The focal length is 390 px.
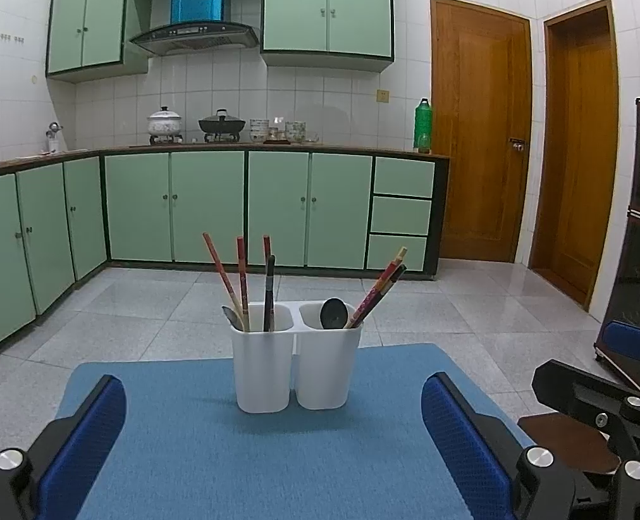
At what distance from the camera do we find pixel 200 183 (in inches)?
84.65

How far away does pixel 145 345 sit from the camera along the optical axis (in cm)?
145.4

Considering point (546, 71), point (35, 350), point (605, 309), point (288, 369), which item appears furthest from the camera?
point (546, 71)

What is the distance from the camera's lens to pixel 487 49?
2.39 metres

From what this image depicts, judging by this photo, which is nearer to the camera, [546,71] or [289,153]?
[289,153]

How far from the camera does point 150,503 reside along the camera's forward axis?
288 millimetres

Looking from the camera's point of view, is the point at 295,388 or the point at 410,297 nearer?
the point at 295,388

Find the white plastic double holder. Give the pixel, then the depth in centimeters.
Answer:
[324,370], 43.6 centimeters

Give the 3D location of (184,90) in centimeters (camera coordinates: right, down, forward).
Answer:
(-92.2, -120.5, 243.7)

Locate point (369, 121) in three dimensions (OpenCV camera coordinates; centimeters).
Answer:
(35.5, -95.4, 255.7)

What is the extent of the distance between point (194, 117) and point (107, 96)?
0.74 m

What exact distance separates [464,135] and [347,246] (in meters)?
1.26

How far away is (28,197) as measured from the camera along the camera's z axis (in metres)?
1.35

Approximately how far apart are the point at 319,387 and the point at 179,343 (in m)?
1.22

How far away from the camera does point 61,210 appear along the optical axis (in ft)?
5.45

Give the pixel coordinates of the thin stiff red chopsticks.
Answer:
[242, 281]

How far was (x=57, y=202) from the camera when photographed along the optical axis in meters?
1.62

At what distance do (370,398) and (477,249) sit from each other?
2.68 metres

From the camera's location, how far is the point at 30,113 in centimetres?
186.7
